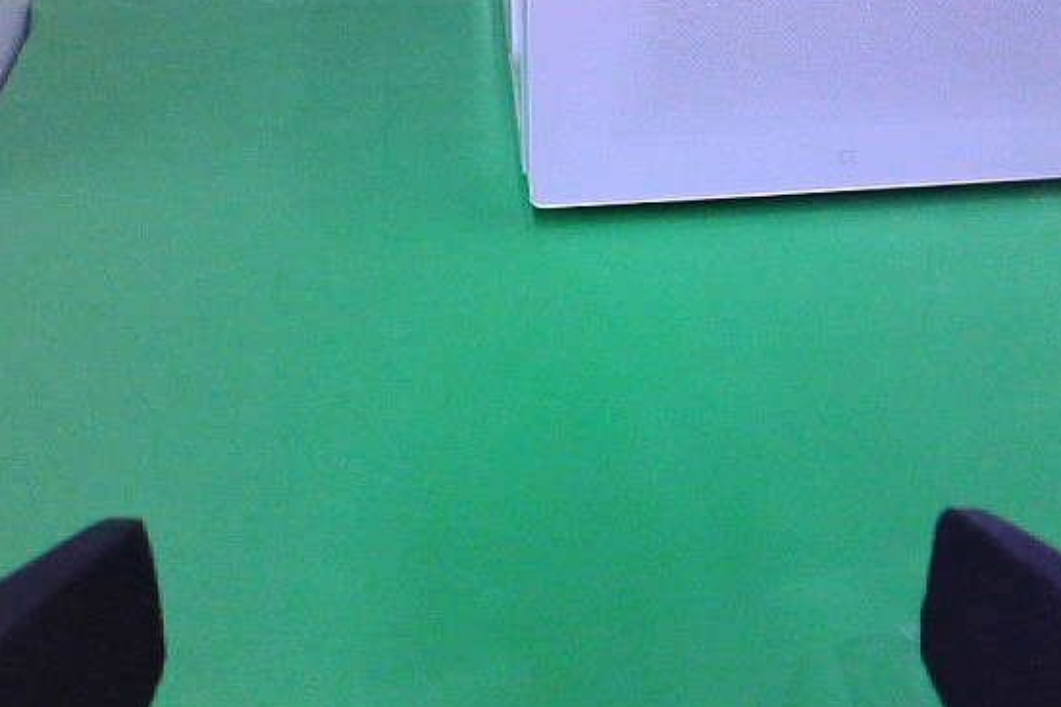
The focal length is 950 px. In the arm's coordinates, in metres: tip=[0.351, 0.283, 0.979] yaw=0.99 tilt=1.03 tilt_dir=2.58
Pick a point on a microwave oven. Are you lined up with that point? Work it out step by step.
Microwave oven: pixel (840, 51)
Spot straight below the gripper: below the image
Offset right in the image ~ 0.144 m
Offset up in the image ~ 0.358 m
Image right, in the arm's axes = (cos(yaw), sin(yaw)) = (cos(0.99), sin(0.99)) = (0.549, 0.836)
Image up, in the arm's axes = (-sin(yaw), cos(yaw)) = (-0.836, 0.549)
Move = offset right * image right + offset up * image up = 0.144 * (0.549, 0.836) + 0.358 * (-0.836, 0.549) = (-0.220, 0.317) m
New position = tip + move = (0.351, 0.283) + (-0.220, 0.317) = (0.131, 0.600) m
Distance to move = sqrt((-0.220)**2 + 0.317**2) = 0.386 m
Lined up (within 0.02 m)? 0.386 >= 0.02, so no
